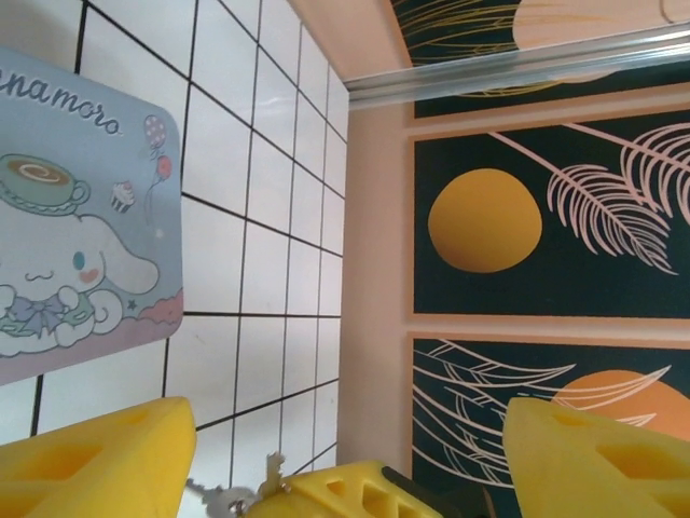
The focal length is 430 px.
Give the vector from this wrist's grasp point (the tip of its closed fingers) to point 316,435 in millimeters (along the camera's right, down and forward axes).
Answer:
(-39, 214, 513)

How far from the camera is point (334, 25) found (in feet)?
2.081

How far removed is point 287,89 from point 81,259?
412mm

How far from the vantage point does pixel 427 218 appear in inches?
29.19

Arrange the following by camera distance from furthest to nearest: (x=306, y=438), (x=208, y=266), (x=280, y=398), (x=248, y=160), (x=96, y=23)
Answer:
(x=306, y=438) → (x=280, y=398) → (x=248, y=160) → (x=208, y=266) → (x=96, y=23)

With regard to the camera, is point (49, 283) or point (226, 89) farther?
point (226, 89)

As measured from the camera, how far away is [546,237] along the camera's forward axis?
67.0 cm

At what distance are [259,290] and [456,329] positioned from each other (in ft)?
1.211

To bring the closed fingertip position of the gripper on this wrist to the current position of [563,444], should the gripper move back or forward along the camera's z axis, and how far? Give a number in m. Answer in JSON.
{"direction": "back", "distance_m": 0.023}

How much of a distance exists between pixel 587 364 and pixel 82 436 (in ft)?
2.288

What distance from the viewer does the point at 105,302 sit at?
0.201 metres

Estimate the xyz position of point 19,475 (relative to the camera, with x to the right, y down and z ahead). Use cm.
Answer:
(-4.9, 3.2, 6.4)

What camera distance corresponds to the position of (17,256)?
165 mm

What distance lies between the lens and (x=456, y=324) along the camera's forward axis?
70.1 cm

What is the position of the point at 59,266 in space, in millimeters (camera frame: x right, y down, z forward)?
(-121, 2, 180)

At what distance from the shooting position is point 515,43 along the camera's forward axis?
670mm

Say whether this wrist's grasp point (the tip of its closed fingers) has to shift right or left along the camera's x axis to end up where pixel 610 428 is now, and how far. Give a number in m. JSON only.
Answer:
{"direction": "right", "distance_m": 0.046}

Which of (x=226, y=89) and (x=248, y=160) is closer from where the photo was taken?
(x=226, y=89)

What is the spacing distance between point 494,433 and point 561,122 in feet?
1.658

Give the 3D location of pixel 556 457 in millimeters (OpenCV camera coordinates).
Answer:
(37, 34, 73)

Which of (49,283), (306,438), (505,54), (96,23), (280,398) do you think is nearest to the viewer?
(49,283)

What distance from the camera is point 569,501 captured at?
0.225 ft

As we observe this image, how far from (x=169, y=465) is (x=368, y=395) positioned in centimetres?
67.9

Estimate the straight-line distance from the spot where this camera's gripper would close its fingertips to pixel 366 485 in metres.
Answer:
0.046

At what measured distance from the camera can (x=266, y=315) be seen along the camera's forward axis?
48.5 cm

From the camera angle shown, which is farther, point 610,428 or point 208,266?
point 208,266

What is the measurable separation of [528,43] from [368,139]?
0.301 meters
